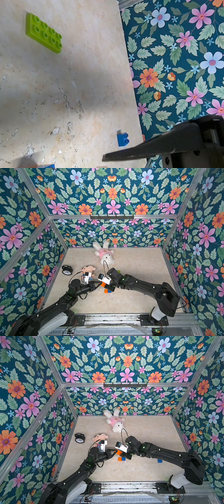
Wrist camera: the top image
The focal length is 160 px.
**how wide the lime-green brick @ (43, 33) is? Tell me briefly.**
I'd put it at 3.1 cm.

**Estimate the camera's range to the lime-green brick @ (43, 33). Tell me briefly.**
Around 25.0 cm.

